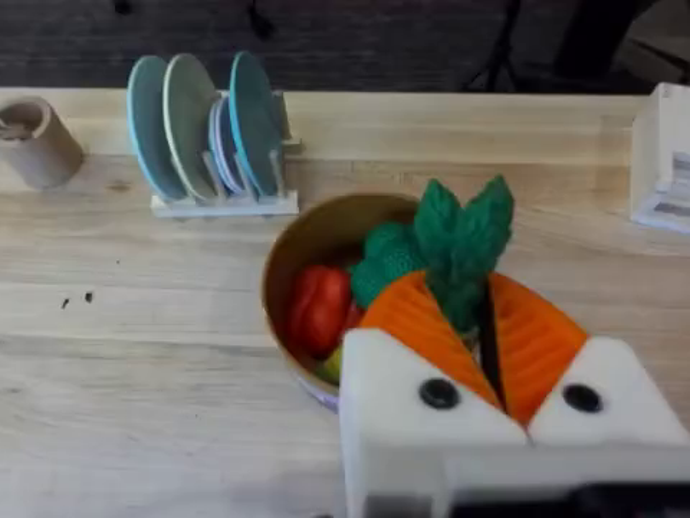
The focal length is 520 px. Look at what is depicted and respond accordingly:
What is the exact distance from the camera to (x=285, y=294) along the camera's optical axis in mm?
359

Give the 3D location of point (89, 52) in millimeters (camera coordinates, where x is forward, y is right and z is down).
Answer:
(1907, -940, -759)

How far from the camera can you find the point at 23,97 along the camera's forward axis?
46.4 centimetres

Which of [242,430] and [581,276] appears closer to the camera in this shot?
[242,430]

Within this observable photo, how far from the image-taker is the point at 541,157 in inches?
19.18

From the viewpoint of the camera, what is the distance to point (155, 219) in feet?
1.520

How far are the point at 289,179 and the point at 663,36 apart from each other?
170.3 cm

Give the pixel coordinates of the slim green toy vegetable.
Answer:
(462,248)

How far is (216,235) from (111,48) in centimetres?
180.8

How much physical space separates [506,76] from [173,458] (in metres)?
1.622

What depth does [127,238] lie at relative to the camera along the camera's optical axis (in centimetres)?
45.3

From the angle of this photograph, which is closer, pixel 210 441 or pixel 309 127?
pixel 210 441

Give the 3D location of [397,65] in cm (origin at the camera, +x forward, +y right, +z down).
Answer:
(178.0, 17.6, -65.2)

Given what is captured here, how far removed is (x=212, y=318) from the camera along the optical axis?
41.5cm

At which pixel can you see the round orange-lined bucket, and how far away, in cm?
(304, 259), 36.9 cm

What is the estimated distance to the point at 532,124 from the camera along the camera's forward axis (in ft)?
1.663

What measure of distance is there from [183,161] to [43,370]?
0.635 feet

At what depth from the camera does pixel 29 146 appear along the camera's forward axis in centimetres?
43.9

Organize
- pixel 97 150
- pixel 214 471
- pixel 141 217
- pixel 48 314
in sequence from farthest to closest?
pixel 97 150
pixel 141 217
pixel 48 314
pixel 214 471
